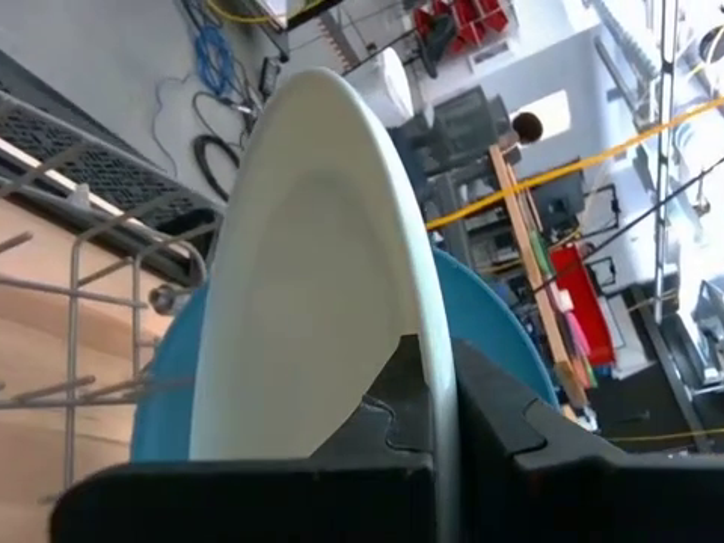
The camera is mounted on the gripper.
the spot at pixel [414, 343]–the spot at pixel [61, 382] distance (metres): 0.3
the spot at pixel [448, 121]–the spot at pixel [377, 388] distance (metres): 3.3
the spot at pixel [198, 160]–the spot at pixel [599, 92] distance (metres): 4.8
